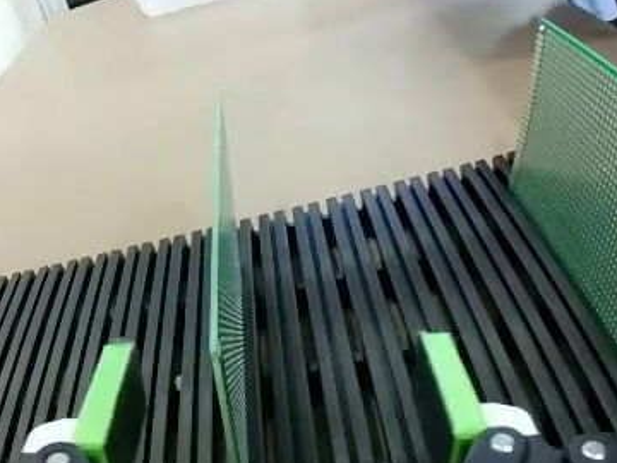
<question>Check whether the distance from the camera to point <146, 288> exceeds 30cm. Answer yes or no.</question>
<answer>no</answer>
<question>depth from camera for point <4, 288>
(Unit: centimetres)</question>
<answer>27.8cm</answer>
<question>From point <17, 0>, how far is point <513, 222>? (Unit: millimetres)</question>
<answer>1947mm</answer>
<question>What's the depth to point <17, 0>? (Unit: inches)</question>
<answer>68.3in</answer>
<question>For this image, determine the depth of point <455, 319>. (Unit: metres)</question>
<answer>0.206m</answer>
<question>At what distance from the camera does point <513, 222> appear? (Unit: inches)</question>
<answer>9.5in</answer>
